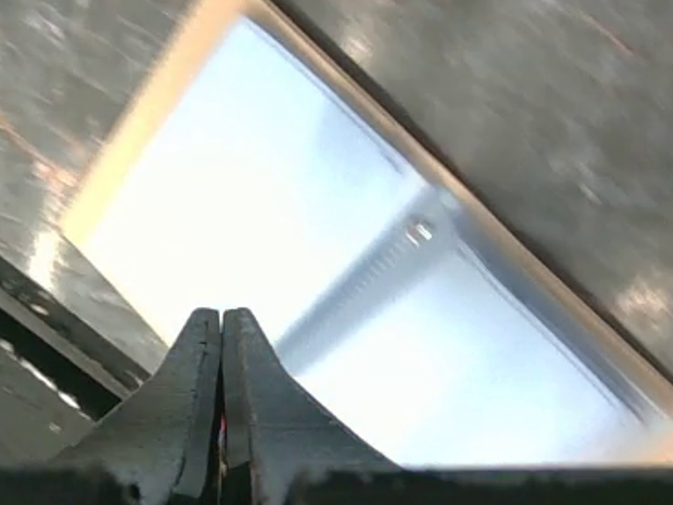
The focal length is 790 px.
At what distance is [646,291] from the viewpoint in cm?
18.1

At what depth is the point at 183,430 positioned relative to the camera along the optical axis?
86 millimetres

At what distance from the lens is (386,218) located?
7.57 inches

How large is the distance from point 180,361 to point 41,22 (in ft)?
0.504

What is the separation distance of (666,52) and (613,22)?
0.011 metres

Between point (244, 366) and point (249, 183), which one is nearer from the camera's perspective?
point (244, 366)

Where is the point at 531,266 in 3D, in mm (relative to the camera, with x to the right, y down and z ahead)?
(43, 3, 188)

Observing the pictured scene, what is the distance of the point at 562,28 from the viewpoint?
168 millimetres

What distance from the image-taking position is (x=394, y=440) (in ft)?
0.718

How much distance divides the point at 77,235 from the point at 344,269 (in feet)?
0.315

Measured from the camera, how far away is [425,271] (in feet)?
0.630

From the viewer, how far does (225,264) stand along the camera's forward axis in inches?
8.72

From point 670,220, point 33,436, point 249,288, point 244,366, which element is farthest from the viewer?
point 33,436

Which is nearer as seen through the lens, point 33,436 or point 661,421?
point 661,421

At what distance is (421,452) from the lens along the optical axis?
0.214 meters

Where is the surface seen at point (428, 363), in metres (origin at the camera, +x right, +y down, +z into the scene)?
(0.022, 0.027, 0.201)

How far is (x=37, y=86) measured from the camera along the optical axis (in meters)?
0.232

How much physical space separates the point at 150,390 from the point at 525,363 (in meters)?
0.112

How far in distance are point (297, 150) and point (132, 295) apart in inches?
3.26

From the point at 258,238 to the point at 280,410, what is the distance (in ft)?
0.399

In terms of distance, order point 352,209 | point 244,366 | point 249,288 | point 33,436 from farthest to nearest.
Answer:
point 33,436 → point 249,288 → point 352,209 → point 244,366

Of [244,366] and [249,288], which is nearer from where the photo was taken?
[244,366]

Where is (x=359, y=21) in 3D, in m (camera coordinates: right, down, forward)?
(0.005, -0.054, 0.184)
